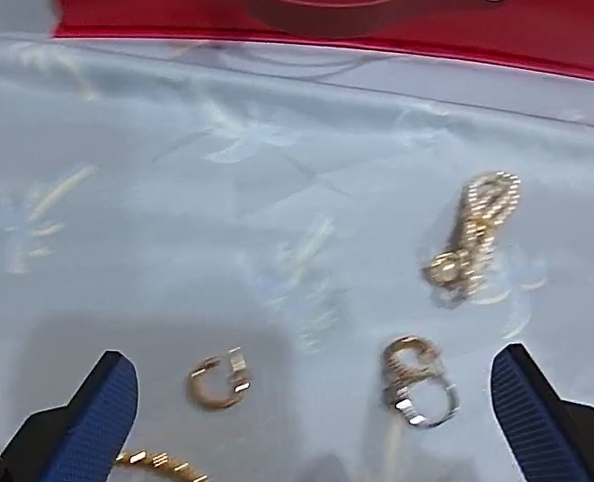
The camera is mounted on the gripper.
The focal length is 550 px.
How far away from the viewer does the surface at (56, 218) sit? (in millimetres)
203 mm
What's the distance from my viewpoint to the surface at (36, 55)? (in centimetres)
23.5 cm
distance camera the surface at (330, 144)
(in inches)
9.1 in
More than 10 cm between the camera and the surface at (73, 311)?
yes
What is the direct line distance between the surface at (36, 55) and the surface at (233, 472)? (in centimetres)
20.6 cm
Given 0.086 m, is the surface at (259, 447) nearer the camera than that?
no
